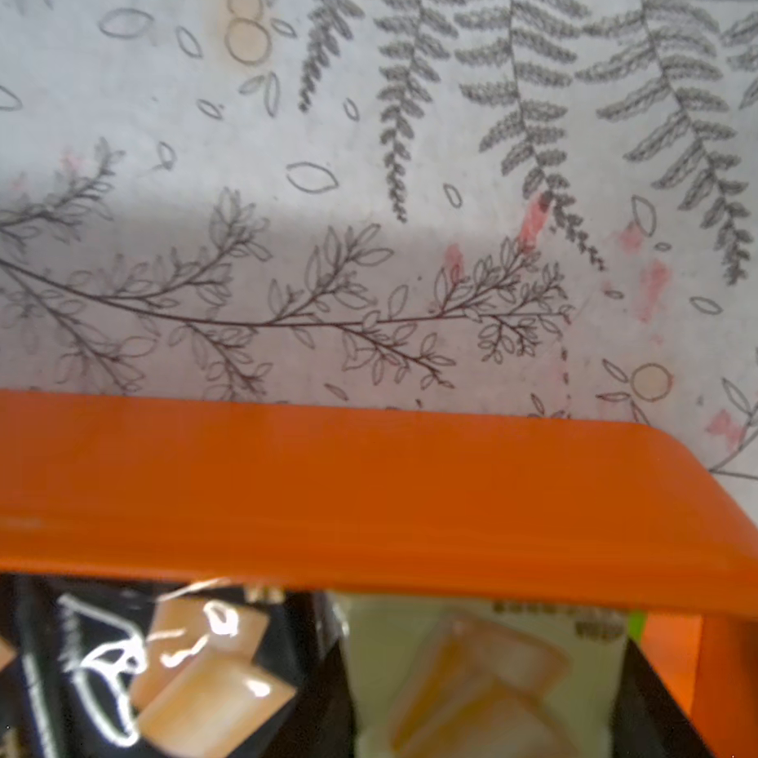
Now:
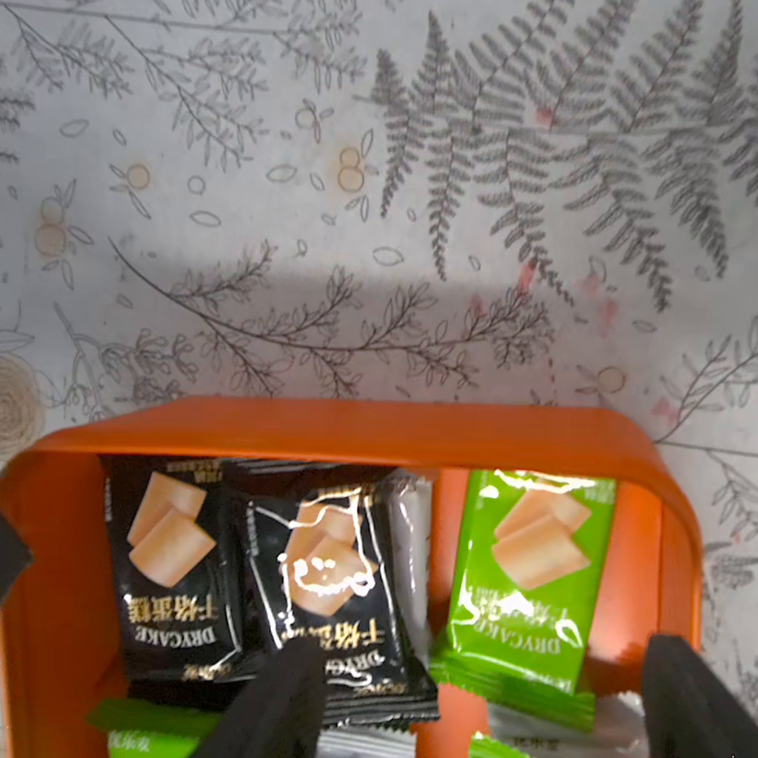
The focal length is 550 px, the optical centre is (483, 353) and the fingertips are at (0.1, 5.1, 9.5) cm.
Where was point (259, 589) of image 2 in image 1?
[96, 722]
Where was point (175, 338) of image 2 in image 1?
out of view
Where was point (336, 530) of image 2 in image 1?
[221, 640]
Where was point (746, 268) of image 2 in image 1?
out of view
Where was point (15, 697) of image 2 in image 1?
out of view
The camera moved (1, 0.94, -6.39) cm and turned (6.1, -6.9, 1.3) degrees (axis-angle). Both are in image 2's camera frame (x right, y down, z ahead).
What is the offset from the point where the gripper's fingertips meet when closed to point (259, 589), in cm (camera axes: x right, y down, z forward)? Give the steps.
Match in image 1: (96, 722)
Lens distortion: small
Without the rotation = (96, 722) rotated by (-6.1, 6.9, -1.3) degrees = (171, 789)
Disparity in y = 789 - 589 = 200 px
Pixels from centre = 789 - 353 = 436 px
Depth = (focal length × move down - pixels from centre × move ahead) / disparity = (550 × 0.94 - 436 × (-6.39)) / 200 = (517 - (-2786.04)) / 200 = 3303.04 / 200 = 16.5 cm
Right of the camera ≈ -6.8 cm
Down from the camera ≈ 6.7 cm
Offset = (right, down, depth) - fingertips = (-6.8, 6.7, 16.5) - (0.1, 5.1, 9.5) = (-6.9, 1.6, 7.0) cm
Between the fingers? no
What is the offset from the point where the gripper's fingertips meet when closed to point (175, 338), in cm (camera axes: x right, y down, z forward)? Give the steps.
Match in image 1: out of view, so can't triangulate
Depth ≈ 19.7 cm
Right of the camera = (x - centre x) × depth / focal length = (175 - 483) × 19.7 / 550 = -11.0 cm
Down from the camera = (y - centre y) × depth / focal length = (338 - 353) × 19.7 / 550 = -0.5 cm
Offset = (right, down, depth) - fingertips = (-11.0, -0.5, 19.7) - (0.1, 5.1, 9.5) = (-11.1, -5.6, 10.2) cm
Between the fingers? no
